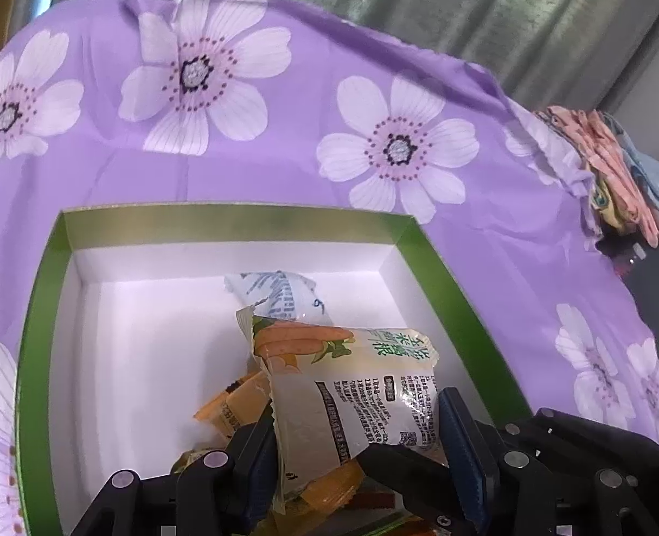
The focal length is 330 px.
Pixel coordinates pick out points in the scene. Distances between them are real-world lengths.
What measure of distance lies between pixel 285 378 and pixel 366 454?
0.122ft

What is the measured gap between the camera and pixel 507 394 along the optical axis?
0.183 meters

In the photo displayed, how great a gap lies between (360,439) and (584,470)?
9.4 centimetres

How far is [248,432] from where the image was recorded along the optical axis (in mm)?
89

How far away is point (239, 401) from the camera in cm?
15.4

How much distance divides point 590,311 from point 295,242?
55.8 cm

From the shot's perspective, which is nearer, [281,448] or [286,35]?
[281,448]

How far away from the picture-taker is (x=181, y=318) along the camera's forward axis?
217 millimetres

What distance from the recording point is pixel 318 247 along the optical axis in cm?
26.5

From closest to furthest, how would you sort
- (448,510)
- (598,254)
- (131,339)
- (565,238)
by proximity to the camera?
(448,510), (131,339), (565,238), (598,254)

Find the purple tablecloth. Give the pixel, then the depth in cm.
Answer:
(261,170), 39.0 cm

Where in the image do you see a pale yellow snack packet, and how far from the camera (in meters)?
(353, 389), 0.101 meters

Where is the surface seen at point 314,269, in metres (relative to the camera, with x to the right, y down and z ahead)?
(-0.013, 0.001, 0.283)

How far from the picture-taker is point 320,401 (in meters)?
0.095

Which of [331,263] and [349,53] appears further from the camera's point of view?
[349,53]

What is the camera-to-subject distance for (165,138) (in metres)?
0.376

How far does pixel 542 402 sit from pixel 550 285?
245mm

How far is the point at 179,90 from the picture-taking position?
349mm

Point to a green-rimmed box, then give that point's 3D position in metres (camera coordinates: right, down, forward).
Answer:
[424, 251], at (0.076, -0.014, 0.259)

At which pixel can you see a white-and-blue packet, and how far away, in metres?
(273, 291), 0.199 metres

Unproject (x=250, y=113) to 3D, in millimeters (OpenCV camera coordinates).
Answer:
(-105, -200, 391)
